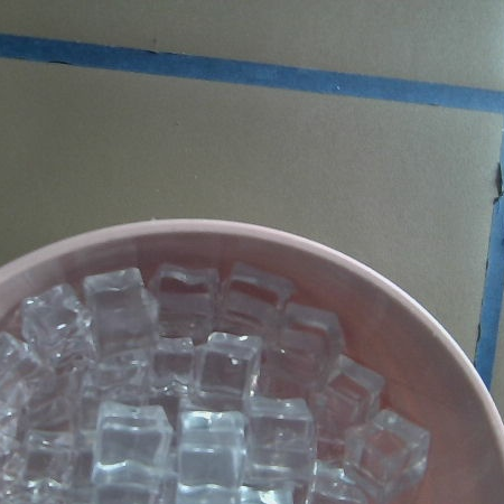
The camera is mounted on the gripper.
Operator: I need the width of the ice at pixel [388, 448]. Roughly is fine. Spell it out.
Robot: Three centimetres
